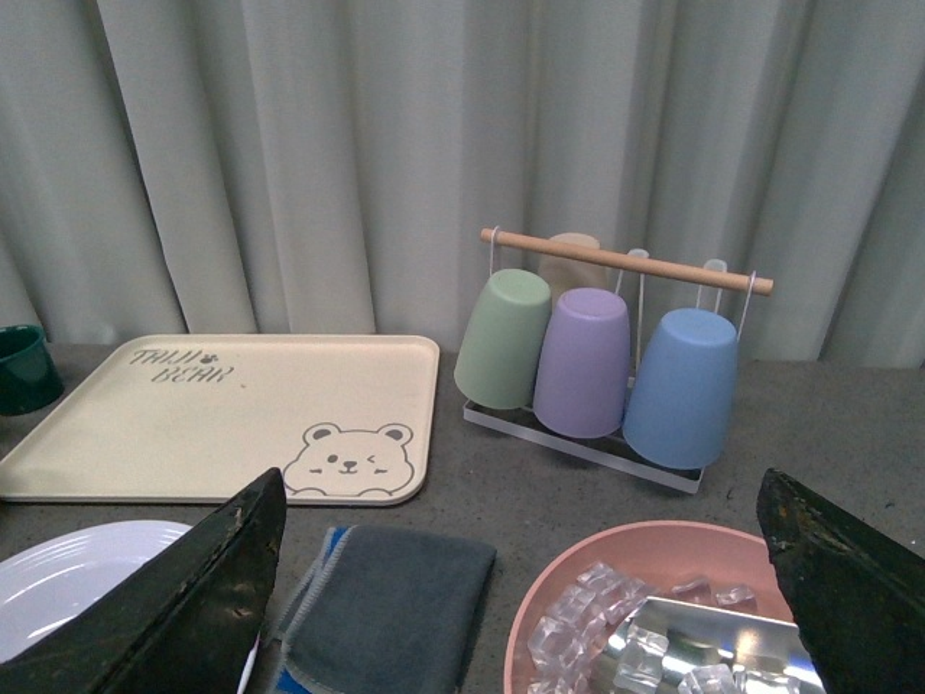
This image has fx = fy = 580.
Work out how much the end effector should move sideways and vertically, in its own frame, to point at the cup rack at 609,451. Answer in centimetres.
11.9 centimetres right, then 25.7 centimetres down
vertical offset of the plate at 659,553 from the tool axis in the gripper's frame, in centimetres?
19.5 centimetres down
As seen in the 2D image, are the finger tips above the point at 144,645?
yes
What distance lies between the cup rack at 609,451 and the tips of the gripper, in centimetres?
42.7 centimetres
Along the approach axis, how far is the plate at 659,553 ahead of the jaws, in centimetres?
15.3 centimetres
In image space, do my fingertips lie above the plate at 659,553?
yes
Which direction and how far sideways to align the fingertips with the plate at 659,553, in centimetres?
10.5 centimetres right
